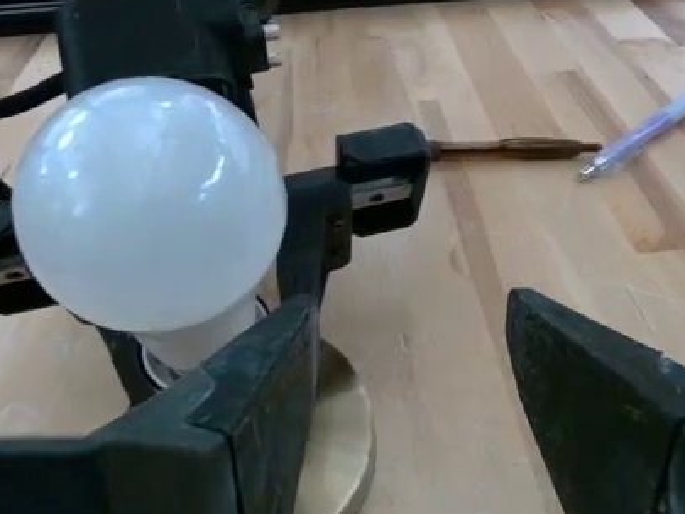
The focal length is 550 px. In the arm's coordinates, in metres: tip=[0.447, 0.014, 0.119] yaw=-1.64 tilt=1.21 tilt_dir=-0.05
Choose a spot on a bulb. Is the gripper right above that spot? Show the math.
Bulb: at (149, 205)
Where the gripper would land: below the picture
Offset right in the picture ≈ -0.052 m
Offset up in the picture ≈ 0.015 m
Picture right, in the arm's axes = (cos(yaw), sin(yaw)) = (cos(-1.64), sin(-1.64)) = (-0.069, -0.998)
Picture up, in the arm's axes = (-sin(yaw), cos(yaw)) = (0.998, -0.069)
Move = offset right × picture right + offset up × picture up = -0.052 × (-0.069, -0.998) + 0.015 × (0.998, -0.069) = (0.019, 0.051) m
Target = tip + move = (0.447, 0.014) + (0.019, 0.051) = (0.466, 0.065) m
Distance to move = √(0.019² + 0.051²) = 0.054 m
Lined up (within 0.02 m)? 0.054 ≥ 0.02, so no
